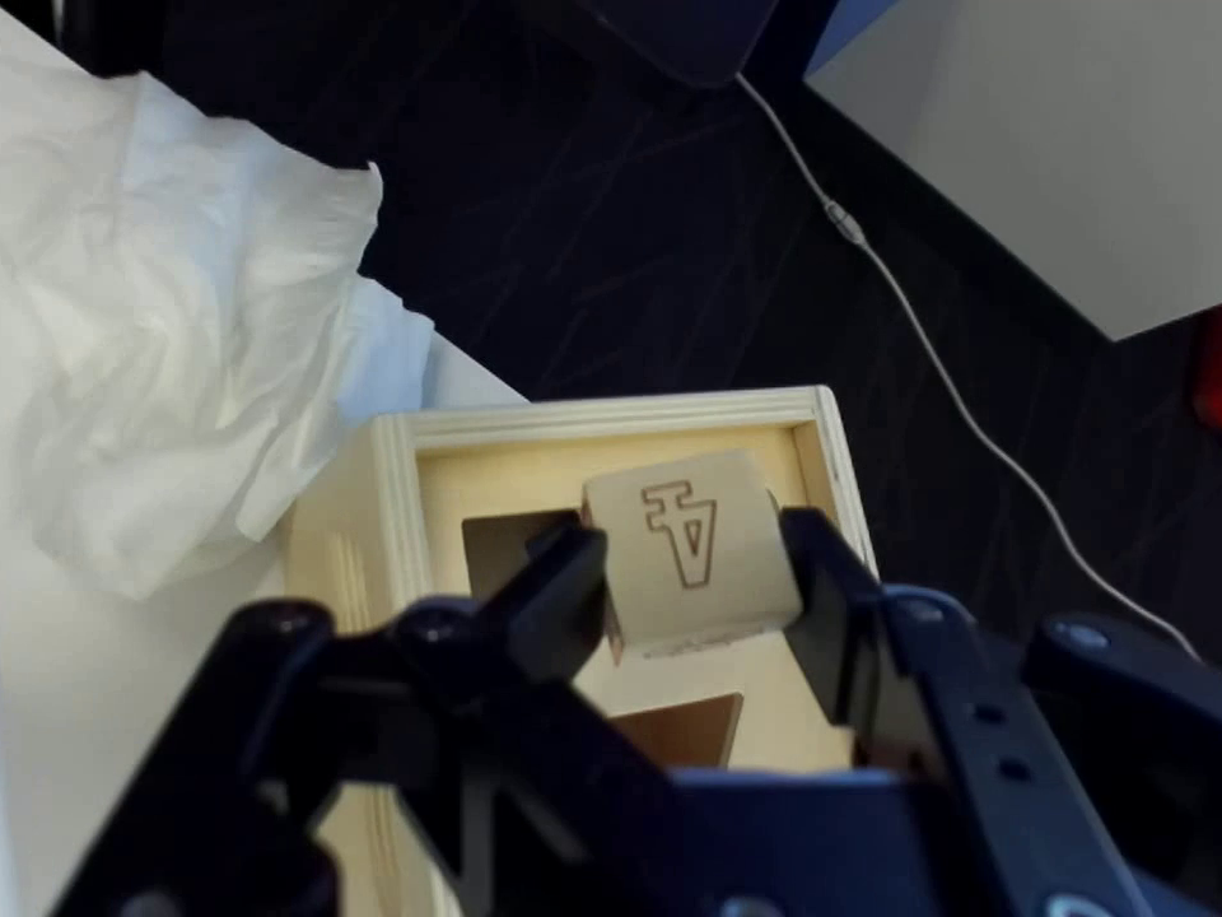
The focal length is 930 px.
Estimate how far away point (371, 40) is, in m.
1.385
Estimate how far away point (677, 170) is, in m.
1.547
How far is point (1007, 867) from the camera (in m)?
0.074
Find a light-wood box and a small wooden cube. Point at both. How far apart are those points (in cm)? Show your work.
Light-wood box: at (434, 469), depth ≈ 22.9 cm
Small wooden cube: at (700, 575), depth ≈ 15.8 cm
Offset across the image ≈ 5.3 cm
Depth offset = 22.9 - 15.8 = 7.1 cm
Distance = √(offset across the image² + depth offset²) = √(5.3² + 7.1²) = 8.9 cm
